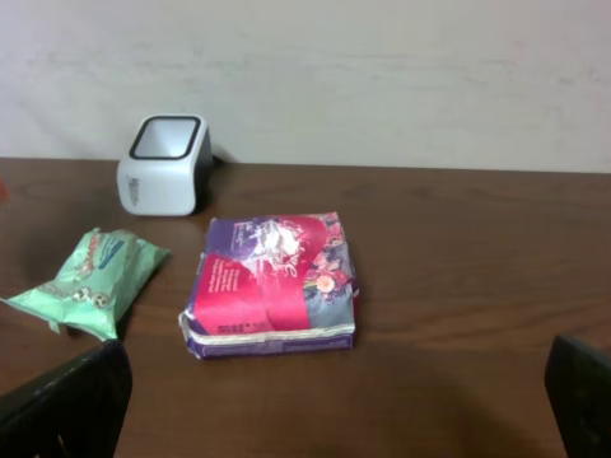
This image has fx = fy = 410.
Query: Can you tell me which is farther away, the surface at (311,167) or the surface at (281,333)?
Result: the surface at (311,167)
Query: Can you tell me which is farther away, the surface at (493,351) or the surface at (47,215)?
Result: the surface at (47,215)
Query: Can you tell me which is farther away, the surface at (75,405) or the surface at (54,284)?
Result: the surface at (54,284)
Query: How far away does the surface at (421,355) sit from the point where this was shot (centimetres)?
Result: 30.4cm
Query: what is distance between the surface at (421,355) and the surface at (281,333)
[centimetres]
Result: 10.6cm
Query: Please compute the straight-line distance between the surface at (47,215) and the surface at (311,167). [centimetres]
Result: 33.6cm
